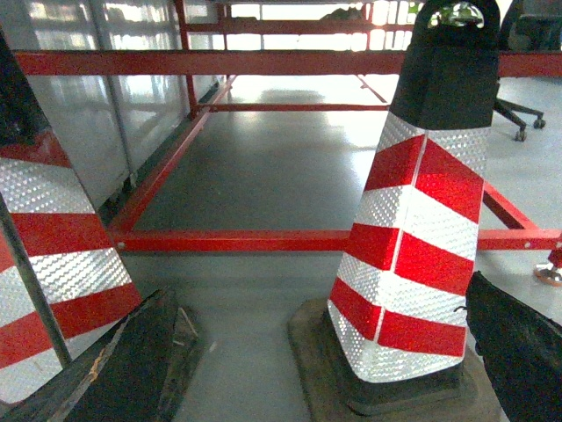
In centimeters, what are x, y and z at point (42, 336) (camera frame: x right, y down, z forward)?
(-30.4, 14.4, 43.6)

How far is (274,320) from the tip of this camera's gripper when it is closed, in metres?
0.722

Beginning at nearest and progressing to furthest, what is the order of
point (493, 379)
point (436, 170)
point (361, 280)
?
1. point (493, 379)
2. point (436, 170)
3. point (361, 280)

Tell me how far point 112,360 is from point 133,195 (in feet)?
3.420

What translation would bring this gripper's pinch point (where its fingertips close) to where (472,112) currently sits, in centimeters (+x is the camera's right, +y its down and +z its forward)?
(21.0, -15.1, 32.0)

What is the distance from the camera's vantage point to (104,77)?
3.476 ft

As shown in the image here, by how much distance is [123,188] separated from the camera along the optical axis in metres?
1.221

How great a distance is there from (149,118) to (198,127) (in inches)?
10.46

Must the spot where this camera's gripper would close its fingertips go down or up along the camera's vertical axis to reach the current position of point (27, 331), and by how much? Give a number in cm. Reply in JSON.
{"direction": "down", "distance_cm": 11.3}

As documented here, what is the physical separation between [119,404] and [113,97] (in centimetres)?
123.8

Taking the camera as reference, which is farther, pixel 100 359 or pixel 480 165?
pixel 480 165

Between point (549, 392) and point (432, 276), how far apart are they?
46.2 centimetres

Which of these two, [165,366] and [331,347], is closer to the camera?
[165,366]

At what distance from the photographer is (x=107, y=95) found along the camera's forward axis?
1079 mm

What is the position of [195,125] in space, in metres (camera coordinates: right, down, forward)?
(-0.422, -0.427, 1.603)

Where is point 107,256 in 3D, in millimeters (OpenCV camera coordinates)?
(-271, 55, 531)

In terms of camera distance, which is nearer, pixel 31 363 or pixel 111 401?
pixel 111 401

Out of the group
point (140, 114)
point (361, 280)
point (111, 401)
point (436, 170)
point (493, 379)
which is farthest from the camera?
point (140, 114)

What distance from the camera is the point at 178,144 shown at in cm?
138.5

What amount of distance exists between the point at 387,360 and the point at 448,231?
0.225m

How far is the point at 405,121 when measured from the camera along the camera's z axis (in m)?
0.449

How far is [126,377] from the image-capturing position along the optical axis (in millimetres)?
72

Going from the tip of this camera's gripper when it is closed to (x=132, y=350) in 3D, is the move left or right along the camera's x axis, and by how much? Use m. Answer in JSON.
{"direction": "left", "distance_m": 0.042}

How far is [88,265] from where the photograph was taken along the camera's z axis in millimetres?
497

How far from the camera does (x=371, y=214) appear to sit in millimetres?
538

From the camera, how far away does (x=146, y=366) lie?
0.259 feet
